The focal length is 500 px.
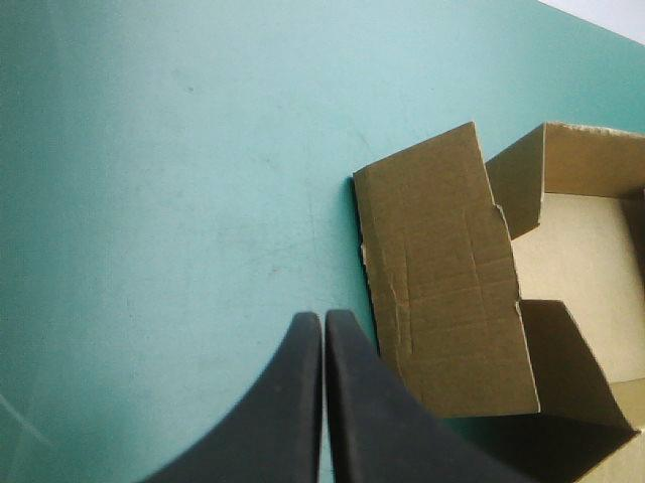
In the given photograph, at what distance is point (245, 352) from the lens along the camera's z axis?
31.0 centimetres

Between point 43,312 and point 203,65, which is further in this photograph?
point 203,65

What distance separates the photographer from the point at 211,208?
335 mm

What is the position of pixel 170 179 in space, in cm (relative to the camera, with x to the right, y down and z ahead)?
(-9.7, -2.5, 33.0)

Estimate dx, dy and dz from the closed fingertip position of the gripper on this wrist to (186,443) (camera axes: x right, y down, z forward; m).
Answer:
(-0.074, 0.094, 0.158)

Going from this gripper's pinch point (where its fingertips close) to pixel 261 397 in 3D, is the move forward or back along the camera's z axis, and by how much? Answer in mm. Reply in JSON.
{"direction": "back", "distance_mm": 40}

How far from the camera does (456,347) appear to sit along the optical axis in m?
0.30

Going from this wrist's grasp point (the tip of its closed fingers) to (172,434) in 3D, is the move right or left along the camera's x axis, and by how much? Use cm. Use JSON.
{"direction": "left", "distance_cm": 8.2}

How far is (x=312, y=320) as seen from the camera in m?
0.11

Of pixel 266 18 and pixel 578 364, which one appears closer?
pixel 578 364

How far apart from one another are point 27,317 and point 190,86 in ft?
0.62

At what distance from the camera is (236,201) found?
1.134 ft

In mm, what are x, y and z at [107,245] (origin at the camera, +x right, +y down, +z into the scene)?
(-125, 17, 297)

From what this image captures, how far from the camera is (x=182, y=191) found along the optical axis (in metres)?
0.33

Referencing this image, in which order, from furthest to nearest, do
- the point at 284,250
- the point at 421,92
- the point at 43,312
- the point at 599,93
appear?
the point at 599,93 → the point at 421,92 → the point at 284,250 → the point at 43,312

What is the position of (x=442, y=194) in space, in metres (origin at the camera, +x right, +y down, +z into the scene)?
(0.080, -0.014, 0.322)

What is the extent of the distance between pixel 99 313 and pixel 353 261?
175 millimetres

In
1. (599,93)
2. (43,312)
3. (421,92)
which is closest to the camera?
(43,312)

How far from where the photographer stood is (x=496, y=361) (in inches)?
11.20

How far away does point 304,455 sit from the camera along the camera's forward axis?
0.209 feet

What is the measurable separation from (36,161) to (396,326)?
0.25 m

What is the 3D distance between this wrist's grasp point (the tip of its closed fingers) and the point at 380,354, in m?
0.24

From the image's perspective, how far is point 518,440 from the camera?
37.3cm

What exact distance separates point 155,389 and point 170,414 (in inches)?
0.62

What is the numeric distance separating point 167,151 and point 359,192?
0.14 meters

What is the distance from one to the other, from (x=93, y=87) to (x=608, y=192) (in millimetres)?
494

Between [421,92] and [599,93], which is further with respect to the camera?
[599,93]
